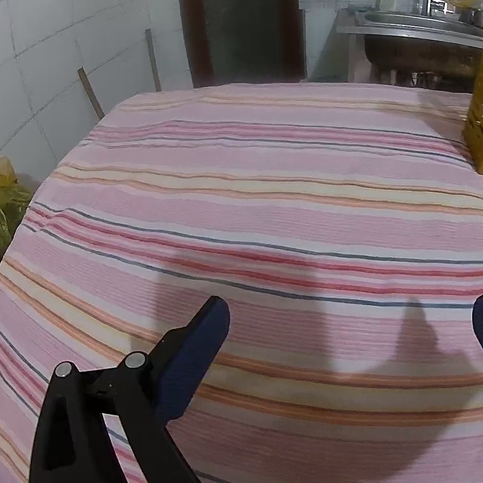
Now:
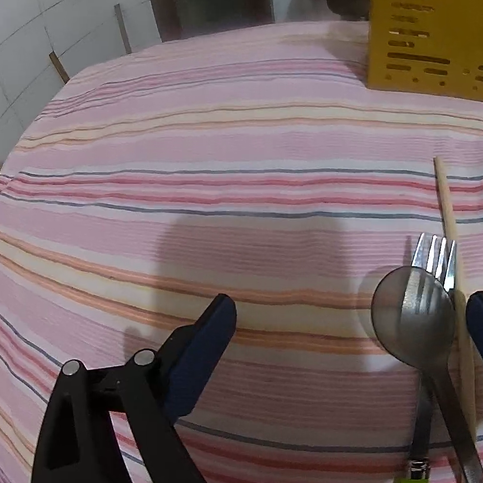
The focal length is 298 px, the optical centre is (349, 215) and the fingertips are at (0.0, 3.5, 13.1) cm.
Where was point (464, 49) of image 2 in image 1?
out of view
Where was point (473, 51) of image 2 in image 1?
out of view
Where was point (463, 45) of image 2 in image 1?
out of view
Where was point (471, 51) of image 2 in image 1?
out of view
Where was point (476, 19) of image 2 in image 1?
out of view
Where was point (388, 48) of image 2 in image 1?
out of view
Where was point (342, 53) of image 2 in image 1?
[443, 130]
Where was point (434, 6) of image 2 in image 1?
out of view
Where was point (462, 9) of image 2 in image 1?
out of view
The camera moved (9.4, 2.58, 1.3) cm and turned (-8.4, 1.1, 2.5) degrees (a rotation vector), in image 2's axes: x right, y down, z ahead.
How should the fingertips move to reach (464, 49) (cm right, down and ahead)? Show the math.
Same point in image 1: out of view, so can't triangulate
Estimated depth ≈ 19.1 cm
Right of the camera ≈ 8.9 cm
Down from the camera ≈ -12.8 cm
From the fingertips = (right, down, depth) - fingertips = (8.9, -12.8, 19.1) - (0.0, 3.5, 13.1) = (8.9, -16.3, 6.0) cm
Between the fingers? no
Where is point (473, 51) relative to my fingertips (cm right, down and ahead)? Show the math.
Same point in image 1: out of view, so can't triangulate
Estimated depth ≈ 19.1 cm
Right of the camera ≈ 9.6 cm
Down from the camera ≈ -12.7 cm
From the fingertips = (right, down, depth) - fingertips = (9.6, -12.7, 19.1) - (0.0, 3.5, 13.1) = (9.6, -16.2, 6.0) cm
Between the fingers? no
